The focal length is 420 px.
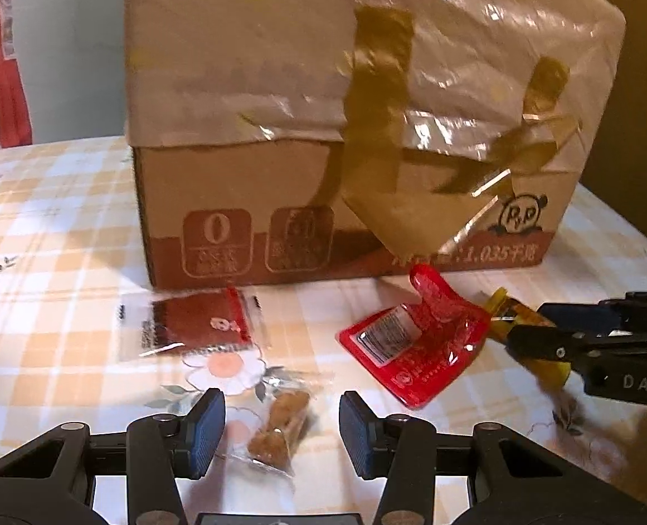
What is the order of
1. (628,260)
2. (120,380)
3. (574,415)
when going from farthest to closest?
(628,260) > (574,415) > (120,380)

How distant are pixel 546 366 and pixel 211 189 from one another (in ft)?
0.67

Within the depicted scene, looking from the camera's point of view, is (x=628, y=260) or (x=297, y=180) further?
(x=628, y=260)

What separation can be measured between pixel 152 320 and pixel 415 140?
0.16 meters

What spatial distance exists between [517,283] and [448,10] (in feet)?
0.64

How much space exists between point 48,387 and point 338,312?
0.16m

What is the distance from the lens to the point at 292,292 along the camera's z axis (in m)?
0.24

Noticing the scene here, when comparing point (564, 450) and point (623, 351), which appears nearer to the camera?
point (623, 351)

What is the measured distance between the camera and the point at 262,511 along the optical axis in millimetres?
135

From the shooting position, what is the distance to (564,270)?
312mm

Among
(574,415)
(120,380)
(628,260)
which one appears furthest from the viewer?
(628,260)

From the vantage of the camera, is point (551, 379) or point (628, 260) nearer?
point (551, 379)

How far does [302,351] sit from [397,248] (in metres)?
0.07

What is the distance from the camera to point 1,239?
0.24 meters

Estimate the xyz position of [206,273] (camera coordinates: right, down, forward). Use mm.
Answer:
(-63, 5, 219)

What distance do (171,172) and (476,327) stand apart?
0.582 ft

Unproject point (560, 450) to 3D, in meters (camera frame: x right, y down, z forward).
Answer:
(0.125, 0.092, 0.172)

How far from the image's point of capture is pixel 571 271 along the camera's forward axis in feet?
1.02

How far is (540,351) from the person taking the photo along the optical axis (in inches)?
7.67

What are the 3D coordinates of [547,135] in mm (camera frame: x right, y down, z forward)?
(129, -74, 206)

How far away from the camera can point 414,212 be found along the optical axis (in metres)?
0.18

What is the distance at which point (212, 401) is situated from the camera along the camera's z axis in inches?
4.79

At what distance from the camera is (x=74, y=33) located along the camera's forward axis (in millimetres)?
833
